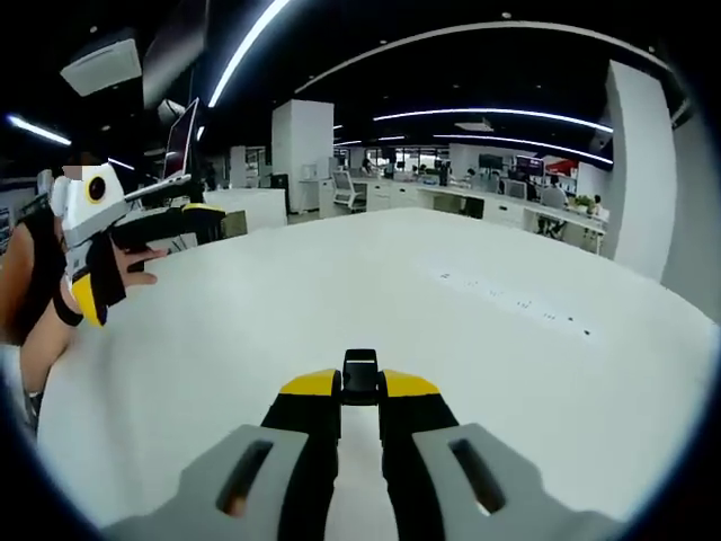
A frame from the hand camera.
Input: what depth is the white table at x=337, y=304 at
Answer in feet. Digits only.
Output: 1
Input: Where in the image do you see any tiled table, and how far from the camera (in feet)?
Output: No tiled table visible
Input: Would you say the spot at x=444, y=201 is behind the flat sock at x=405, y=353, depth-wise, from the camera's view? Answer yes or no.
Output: Not found
